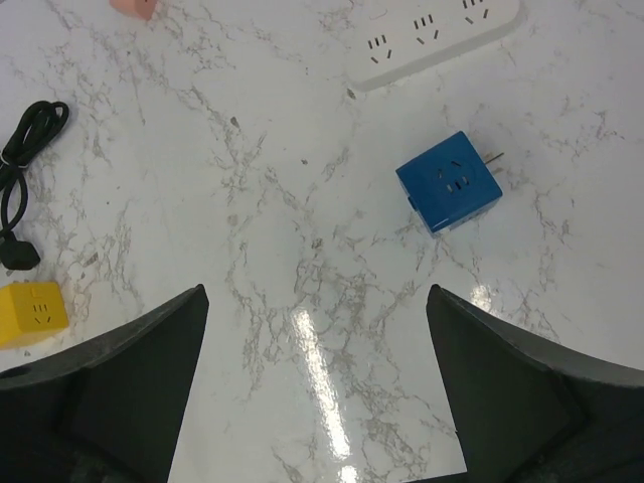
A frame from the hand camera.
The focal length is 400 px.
(1) Find which of the blue plastic cube-shaped plug @ 450,186 and the yellow socket cube @ 32,307 lies farther from the camera.
Solution: the yellow socket cube
(2) To grasp the blue plastic cube-shaped plug @ 450,186, what opening width is needed?
Solution: about 6.0 cm
(3) Looking at this photo, what's the depth of the black plug @ 18,256?
Solution: about 46.3 cm
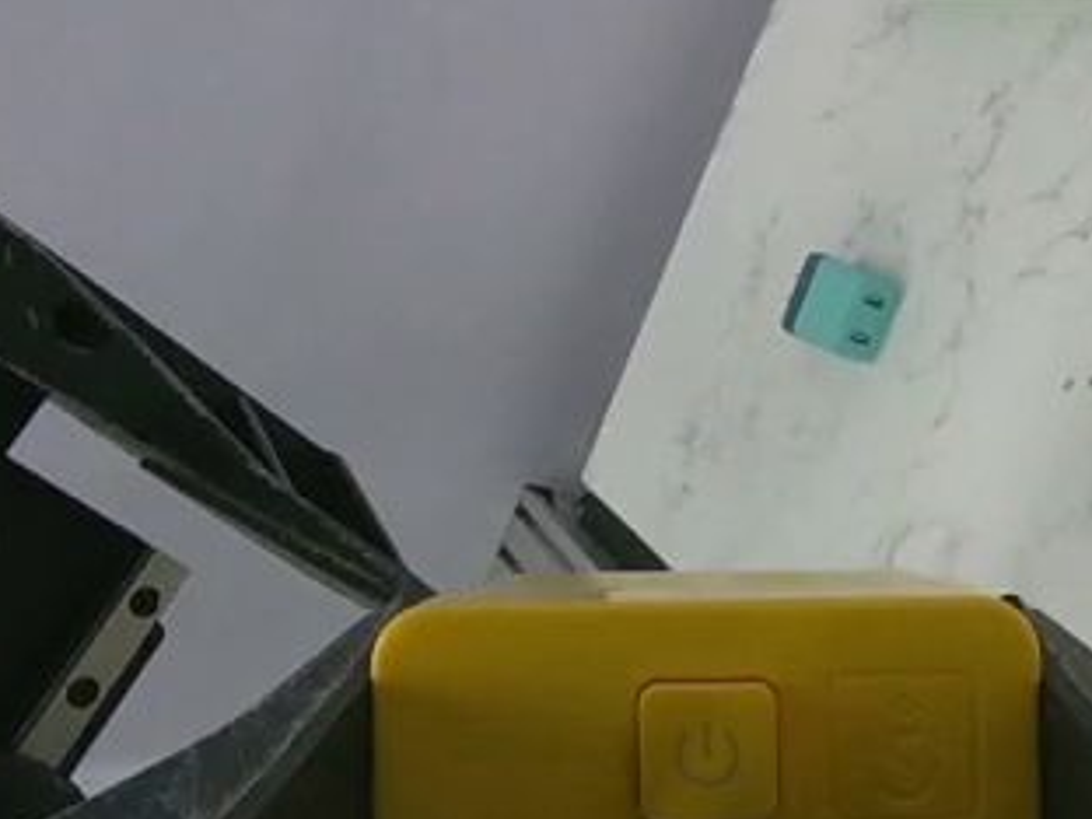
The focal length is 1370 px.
(4) To grasp the blue socket cube @ 845,302, what opening width is needed?
Solution: about 4.5 cm
(5) Looking at this photo, what's the depth of the blue socket cube @ 845,302?
Solution: about 62.1 cm
